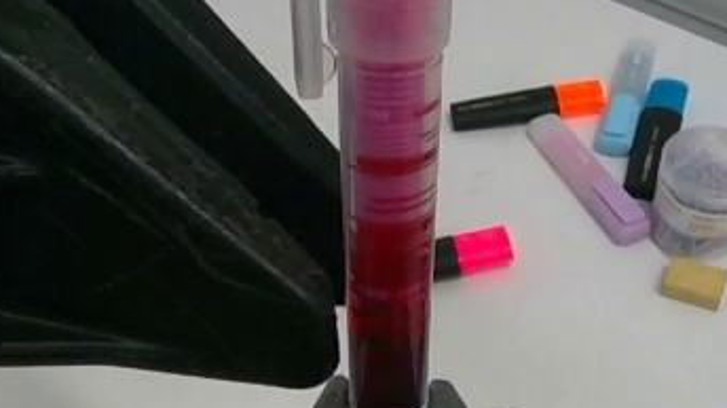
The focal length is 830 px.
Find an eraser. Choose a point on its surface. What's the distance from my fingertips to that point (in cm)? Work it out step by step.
Where the fingertips would meet: at (390, 403), depth: about 14.9 cm
Eraser: at (694, 282), depth: about 46.2 cm
Forward = object depth - fingertip depth = 46.2 - 14.9 = 31.3 cm
Right of the fingertips: about 16.5 cm
Down from the fingertips: about -1.8 cm
Straight-line distance = sqrt(forward^2 + right^2 + down^2) = sqrt(31.3^2 + 16.5^2 + (-1.8)^2) = 35.4 cm
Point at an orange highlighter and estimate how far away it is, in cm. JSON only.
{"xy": [575, 98], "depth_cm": 57.1}
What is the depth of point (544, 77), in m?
0.61
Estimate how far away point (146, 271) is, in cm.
9.0
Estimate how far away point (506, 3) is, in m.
0.68
